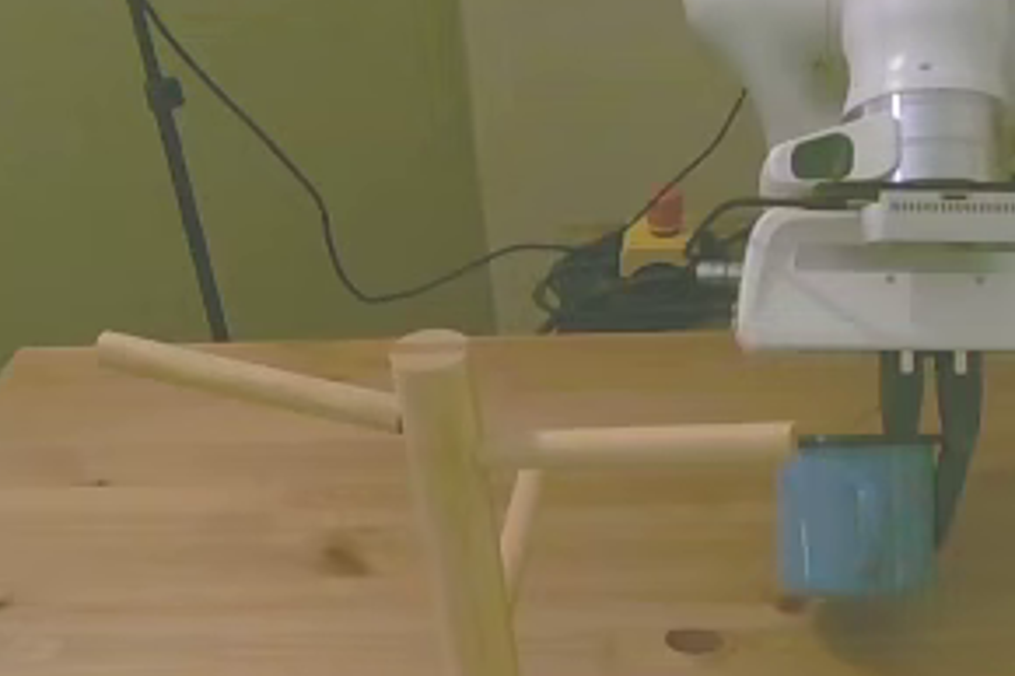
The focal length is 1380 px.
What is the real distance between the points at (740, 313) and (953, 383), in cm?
11.3
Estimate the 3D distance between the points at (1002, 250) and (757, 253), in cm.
12.4
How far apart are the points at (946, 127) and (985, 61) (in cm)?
4.4
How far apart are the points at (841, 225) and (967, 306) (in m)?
0.07
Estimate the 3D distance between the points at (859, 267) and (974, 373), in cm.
7.8
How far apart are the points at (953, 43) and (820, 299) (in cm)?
14.2
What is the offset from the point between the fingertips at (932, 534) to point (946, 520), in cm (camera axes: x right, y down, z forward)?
0.5, -0.8, -1.0
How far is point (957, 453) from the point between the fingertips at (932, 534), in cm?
4.3
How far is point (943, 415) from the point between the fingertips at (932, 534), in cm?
6.0
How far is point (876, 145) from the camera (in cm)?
68.0
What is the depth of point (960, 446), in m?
0.69
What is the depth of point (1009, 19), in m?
0.70
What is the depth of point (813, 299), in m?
0.69
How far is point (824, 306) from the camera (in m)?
0.69
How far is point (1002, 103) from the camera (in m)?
0.69
